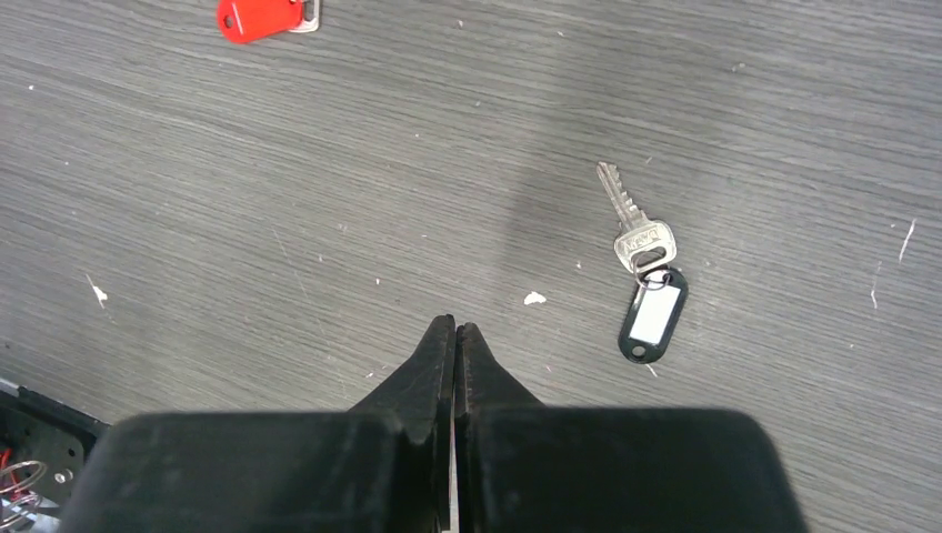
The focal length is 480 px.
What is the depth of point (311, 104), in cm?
24.0
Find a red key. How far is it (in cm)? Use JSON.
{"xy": [250, 24], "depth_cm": 23.4}
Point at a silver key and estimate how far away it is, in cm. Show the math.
Location: (645, 238)
Edges: (615, 166), (653, 268)
Apparent span = √((653 − 615)² + (268 − 166)²) = 109 px
True span ≈ 4.9 cm
Distance from the camera = focal length × true span / apparent span = 480 × 4.9 / 109 = 21.6 cm
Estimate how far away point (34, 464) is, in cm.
35.5
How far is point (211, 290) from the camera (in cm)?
28.5
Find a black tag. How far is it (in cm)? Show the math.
Location: (655, 308)
Edges: (634, 362), (672, 267)
Apparent span = √((672 − 634)² + (362 − 267)²) = 102 px
True span ≈ 4.9 cm
Distance from the camera = focal length × true span / apparent span = 480 × 4.9 / 102 = 23.1 cm
